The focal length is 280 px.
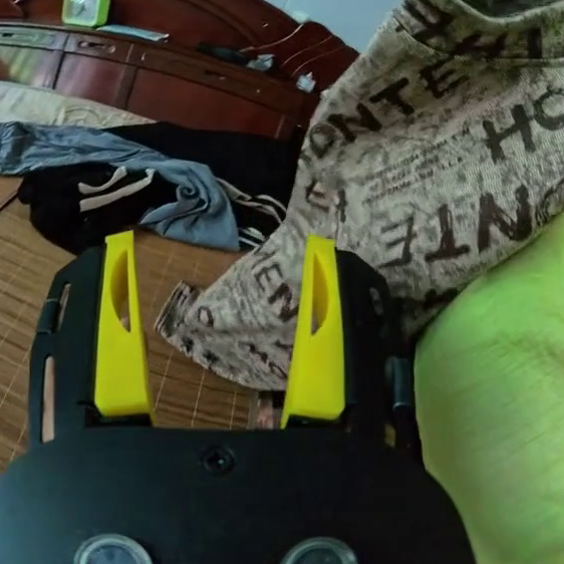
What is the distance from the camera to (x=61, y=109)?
70.2 cm

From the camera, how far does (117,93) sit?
0.799 metres

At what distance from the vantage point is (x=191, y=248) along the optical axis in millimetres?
677

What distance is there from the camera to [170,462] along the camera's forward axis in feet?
0.157

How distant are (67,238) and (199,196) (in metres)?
0.355

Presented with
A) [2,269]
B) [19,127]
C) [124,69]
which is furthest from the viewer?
[124,69]

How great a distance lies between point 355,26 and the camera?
2.795 ft

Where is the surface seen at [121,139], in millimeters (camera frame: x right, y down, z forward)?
(-503, -452, 728)

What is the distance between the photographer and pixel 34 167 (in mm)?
551

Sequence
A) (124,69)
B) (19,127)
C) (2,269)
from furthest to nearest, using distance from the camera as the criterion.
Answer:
(124,69) → (19,127) → (2,269)

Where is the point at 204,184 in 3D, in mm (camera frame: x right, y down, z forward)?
(-208, -266, 717)

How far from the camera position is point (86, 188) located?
1.765ft

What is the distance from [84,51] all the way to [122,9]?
256 millimetres

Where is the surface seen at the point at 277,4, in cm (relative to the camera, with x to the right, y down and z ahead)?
(5.0, -107.1, 77.3)

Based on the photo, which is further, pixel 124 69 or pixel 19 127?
pixel 124 69

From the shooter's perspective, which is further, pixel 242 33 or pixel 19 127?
pixel 242 33

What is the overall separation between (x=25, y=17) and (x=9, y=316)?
4.746 feet

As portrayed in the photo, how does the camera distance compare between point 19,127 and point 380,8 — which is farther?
point 380,8

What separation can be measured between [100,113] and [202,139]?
1.341 ft

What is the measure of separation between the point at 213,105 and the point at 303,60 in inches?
16.57

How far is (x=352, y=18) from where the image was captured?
0.826 meters

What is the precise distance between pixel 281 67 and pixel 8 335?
1.235m

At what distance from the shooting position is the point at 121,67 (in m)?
0.743
